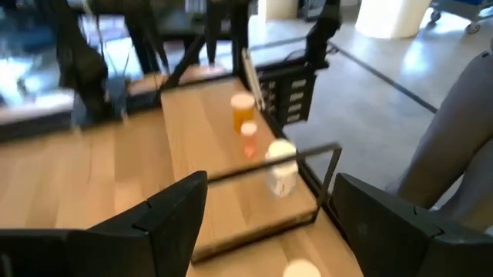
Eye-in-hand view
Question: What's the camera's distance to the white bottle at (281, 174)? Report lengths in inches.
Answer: 13.8 inches

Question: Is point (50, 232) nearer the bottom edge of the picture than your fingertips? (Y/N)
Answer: Y

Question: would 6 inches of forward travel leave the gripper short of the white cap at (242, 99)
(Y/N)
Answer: Y

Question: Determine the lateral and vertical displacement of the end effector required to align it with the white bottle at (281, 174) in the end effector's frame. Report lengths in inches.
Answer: right: 1.4 inches and down: 4.3 inches

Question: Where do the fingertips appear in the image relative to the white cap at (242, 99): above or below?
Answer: below

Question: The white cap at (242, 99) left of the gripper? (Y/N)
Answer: Y

